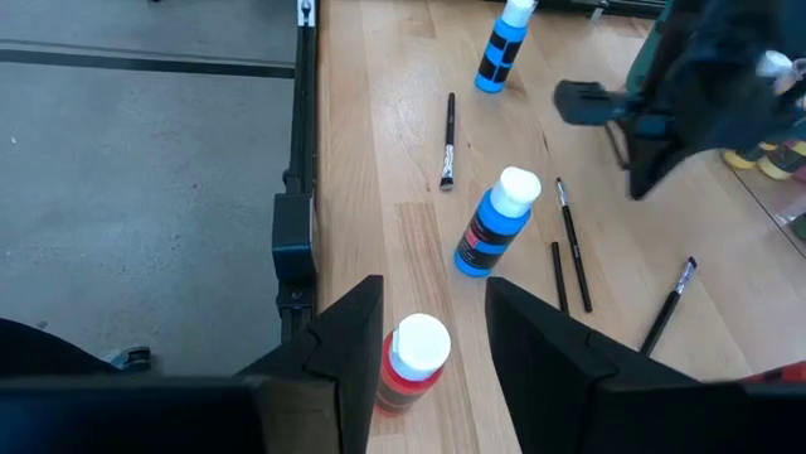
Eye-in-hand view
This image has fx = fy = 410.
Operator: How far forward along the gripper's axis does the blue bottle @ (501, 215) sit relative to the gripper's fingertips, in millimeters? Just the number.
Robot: 157
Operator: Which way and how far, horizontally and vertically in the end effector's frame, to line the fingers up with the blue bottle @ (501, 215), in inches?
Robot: 2.1 right / 1.3 down
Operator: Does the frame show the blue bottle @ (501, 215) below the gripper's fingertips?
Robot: no
